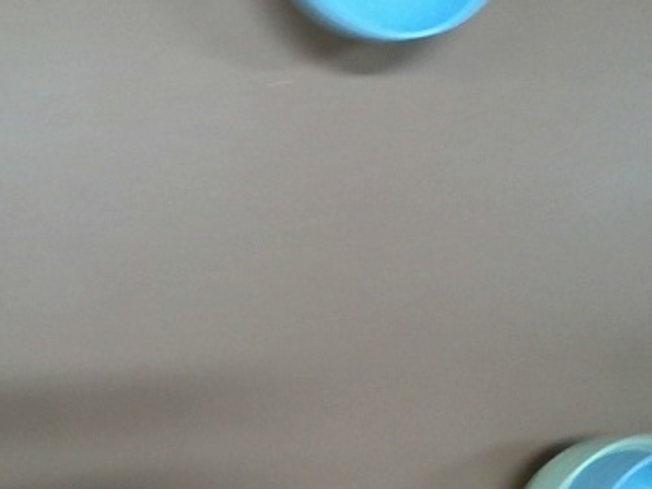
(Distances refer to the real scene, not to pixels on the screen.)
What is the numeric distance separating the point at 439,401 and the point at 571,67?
23.4 cm

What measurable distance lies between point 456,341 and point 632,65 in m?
0.223

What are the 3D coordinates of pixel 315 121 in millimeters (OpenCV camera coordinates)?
(-7, -73, 431)

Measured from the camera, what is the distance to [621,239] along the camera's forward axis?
515 millimetres

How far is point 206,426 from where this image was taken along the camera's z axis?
1.335 ft

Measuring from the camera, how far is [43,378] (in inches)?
14.55

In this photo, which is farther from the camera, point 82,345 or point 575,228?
point 575,228

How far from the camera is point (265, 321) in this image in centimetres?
42.0

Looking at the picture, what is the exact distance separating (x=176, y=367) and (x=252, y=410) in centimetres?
5.3

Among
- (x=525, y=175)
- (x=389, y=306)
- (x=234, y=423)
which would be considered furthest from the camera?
(x=525, y=175)

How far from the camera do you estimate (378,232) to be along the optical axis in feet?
1.468

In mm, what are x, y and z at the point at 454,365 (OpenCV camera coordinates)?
(80, 78, 469)

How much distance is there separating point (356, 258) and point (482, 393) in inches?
4.94

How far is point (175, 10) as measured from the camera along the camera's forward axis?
399 mm

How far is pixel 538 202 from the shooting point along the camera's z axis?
490 mm

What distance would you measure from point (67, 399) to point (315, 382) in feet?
0.480

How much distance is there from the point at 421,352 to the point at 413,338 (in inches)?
0.43

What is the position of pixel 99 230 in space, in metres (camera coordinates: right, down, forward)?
(-0.125, -0.008, 0.383)

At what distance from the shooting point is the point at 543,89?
491mm

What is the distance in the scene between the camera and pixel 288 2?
0.424 meters

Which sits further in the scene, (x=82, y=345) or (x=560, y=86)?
(x=560, y=86)

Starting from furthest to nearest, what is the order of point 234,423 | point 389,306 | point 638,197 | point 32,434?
point 638,197 > point 389,306 > point 234,423 > point 32,434

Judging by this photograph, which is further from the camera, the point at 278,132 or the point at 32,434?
the point at 278,132
